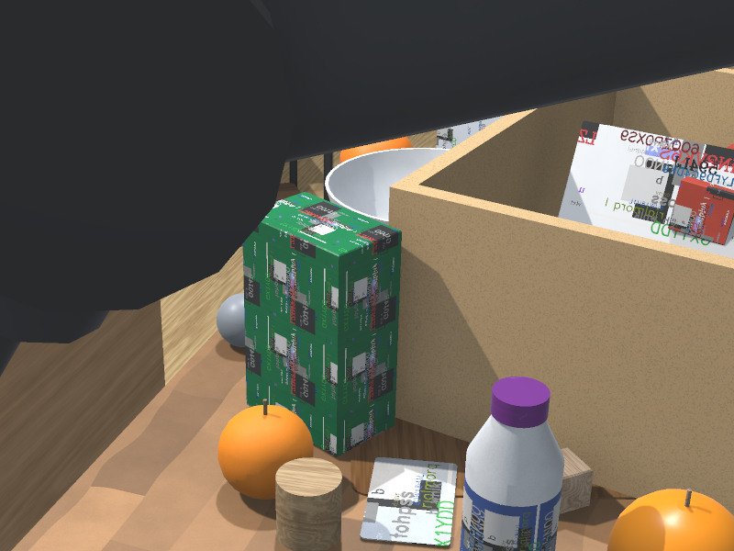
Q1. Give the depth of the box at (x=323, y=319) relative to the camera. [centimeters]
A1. around 77.1 centimetres

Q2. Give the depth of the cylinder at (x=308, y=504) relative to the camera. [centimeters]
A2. around 70.5 centimetres

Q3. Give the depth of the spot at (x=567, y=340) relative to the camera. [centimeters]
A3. around 75.7 centimetres

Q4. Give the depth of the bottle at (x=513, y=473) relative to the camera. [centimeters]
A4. around 62.8 centimetres

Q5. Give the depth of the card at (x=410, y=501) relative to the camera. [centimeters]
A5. around 76.3 centimetres

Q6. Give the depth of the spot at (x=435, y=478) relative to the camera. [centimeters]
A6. around 78.6 centimetres

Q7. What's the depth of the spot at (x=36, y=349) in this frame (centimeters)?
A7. around 120.0 centimetres

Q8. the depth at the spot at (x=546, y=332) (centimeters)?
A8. around 76.3 centimetres

